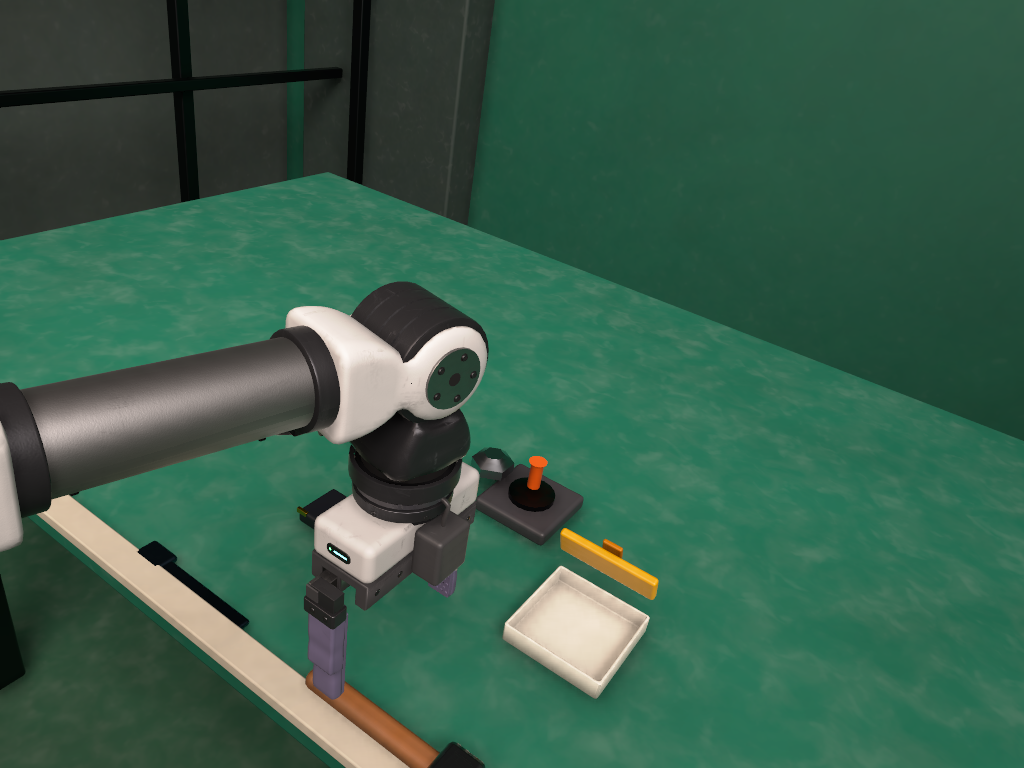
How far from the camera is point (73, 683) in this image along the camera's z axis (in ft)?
4.94

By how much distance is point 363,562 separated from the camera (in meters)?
0.45

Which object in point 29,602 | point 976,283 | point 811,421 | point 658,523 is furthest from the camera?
point 976,283

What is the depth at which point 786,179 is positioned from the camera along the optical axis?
2.00 metres

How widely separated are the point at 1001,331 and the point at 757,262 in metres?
0.60

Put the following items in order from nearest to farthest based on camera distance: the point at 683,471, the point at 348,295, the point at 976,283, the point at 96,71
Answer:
the point at 683,471 < the point at 348,295 < the point at 976,283 < the point at 96,71

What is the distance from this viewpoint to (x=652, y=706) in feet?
2.20

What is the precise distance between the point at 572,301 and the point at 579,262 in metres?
1.10

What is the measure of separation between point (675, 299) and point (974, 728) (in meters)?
1.70

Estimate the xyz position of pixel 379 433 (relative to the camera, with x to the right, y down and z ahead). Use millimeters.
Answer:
(-76, 29, 451)

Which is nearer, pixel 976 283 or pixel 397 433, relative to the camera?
pixel 397 433

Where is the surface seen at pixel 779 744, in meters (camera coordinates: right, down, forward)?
(0.225, 0.303, 0.656)

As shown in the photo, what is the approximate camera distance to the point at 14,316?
105.5 cm

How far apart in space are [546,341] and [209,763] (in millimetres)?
979

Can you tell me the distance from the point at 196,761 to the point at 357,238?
995 mm

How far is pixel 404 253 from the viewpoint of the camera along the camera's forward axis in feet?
4.72

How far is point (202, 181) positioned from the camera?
2.73 meters

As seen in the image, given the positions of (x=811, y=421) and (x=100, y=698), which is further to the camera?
(x=100, y=698)

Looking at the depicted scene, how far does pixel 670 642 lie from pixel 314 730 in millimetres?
330

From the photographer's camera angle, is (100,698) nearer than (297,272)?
No

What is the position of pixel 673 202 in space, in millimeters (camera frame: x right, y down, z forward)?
(454, -510, 2196)

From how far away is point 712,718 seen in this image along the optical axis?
0.67 m

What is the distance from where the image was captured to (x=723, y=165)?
2081mm
